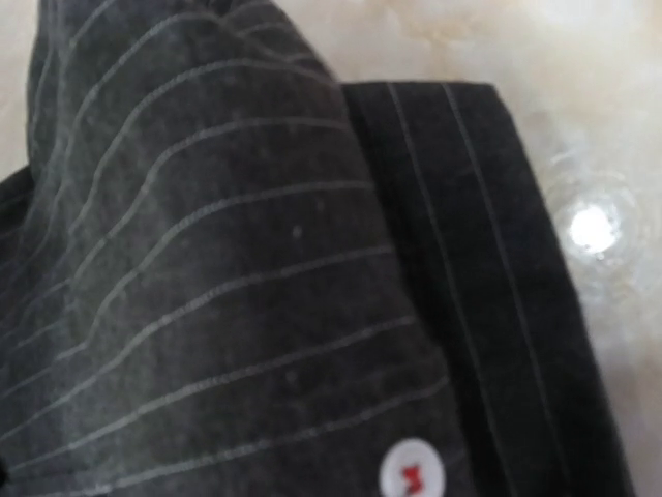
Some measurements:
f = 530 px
camera to pixel (x=606, y=354) distance pls
(Unit: centimeters) Digits only.
9

Taking 20 centimetres as the threshold, is pixel (x=319, y=27) beyond it from the camera?
No.

How far is pixel (x=521, y=421) from where the picture was taken (centimeters)? Digits only.
9

Say whether pixel (x=395, y=33) sits closer to the lens than pixel (x=577, y=473) does.
No.

Give me the range from the camera to pixel (x=585, y=175). (Unit: centimeters) Digits only.
10

camera to pixel (x=553, y=23) distance pls
(Unit: centimeters) Digits only.
11

